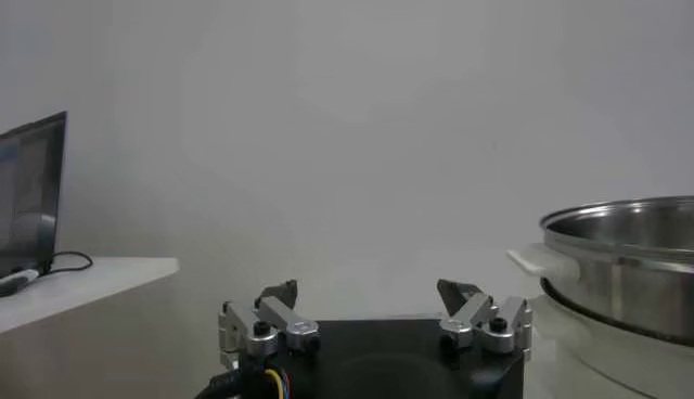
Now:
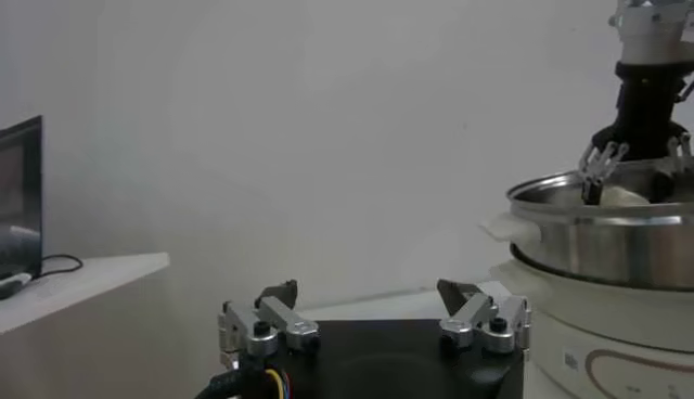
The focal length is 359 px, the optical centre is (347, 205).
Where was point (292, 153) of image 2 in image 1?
[312, 165]
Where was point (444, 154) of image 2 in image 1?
[469, 176]
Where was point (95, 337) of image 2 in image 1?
[99, 337]
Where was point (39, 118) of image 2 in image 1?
[64, 114]
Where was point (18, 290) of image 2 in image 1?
[24, 286]
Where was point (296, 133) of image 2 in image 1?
[318, 145]
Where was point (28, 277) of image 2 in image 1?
[36, 273]
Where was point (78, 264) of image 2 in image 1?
[88, 262]
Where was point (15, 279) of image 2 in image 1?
[22, 275]
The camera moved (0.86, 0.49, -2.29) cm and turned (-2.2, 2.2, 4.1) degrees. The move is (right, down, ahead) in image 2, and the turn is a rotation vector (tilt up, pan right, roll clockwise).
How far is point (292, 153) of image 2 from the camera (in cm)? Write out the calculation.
Same point in image 1: (312, 165)
Lens distortion: small
Without the rotation = (312, 165) rotated by (2.2, -2.2, -4.1) degrees = (295, 154)
Disparity in x = 295 - 292 = 3 px, too small to triangulate
Depth ≈ 74.0 cm
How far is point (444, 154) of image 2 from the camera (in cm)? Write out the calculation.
Same point in image 1: (469, 176)
Lens distortion: small
Without the rotation = (469, 176) rotated by (2.2, -2.2, -4.1) degrees = (451, 154)
Disparity in x = 451 - 444 = 7 px, too small to triangulate
Depth ≈ 71.3 cm
